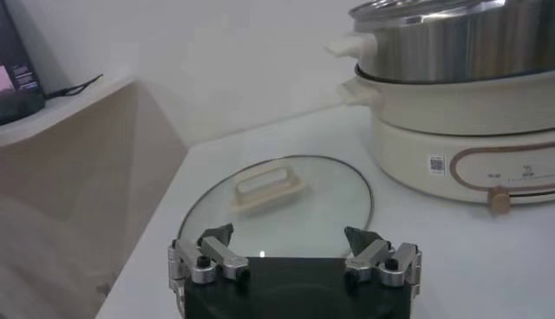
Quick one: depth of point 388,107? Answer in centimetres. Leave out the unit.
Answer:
33.1
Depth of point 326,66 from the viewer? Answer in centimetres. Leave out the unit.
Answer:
65.6
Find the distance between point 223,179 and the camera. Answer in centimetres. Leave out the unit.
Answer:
53.7
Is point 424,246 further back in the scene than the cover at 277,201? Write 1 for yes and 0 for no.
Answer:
0
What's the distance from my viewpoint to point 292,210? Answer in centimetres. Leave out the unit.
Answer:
40.5
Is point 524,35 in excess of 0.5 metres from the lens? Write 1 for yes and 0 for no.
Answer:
0
